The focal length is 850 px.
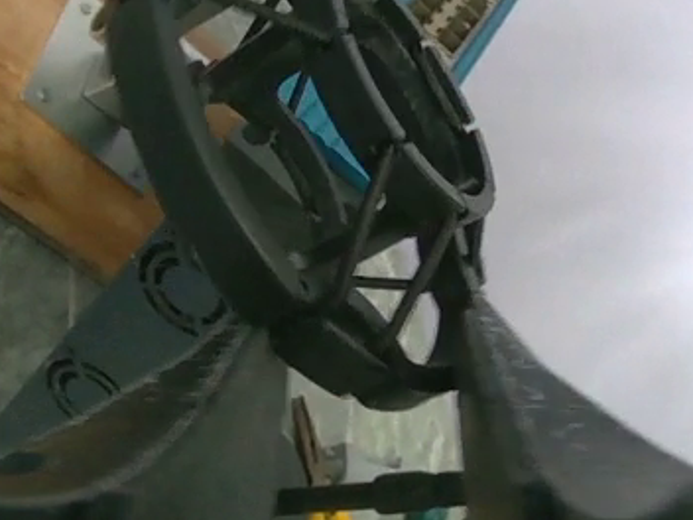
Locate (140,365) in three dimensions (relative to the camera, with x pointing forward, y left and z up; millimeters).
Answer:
(307, 71, -36)

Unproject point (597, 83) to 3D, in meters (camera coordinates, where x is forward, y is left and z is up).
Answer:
(0.763, -0.233, 0.163)

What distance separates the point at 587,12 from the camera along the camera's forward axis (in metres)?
0.751

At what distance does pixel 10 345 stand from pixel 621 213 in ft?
1.784

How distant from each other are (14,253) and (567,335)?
54.1 cm

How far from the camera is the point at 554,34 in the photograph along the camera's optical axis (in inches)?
30.37

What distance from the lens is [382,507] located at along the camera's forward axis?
0.522m

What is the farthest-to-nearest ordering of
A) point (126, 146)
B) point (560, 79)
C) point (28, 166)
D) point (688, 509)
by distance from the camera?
point (560, 79) → point (126, 146) → point (28, 166) → point (688, 509)

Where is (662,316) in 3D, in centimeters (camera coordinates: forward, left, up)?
(78.6, -29.9, -5.3)

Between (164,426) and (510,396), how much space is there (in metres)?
0.037

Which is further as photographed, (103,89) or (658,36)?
(658,36)

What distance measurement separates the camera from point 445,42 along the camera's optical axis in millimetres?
310

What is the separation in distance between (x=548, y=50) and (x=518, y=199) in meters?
0.147

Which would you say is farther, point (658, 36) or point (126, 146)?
point (658, 36)

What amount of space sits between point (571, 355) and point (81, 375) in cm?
61.1

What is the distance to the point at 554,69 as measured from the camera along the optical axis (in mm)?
779

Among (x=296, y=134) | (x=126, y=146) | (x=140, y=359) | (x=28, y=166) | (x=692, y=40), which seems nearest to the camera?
(x=296, y=134)

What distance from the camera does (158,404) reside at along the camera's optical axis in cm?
9.5

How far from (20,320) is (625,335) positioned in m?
0.556

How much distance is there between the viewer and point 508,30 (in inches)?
31.08

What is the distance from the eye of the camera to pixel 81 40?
1.726 ft

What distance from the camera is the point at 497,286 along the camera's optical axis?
2.813 feet

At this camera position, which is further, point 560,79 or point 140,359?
point 560,79
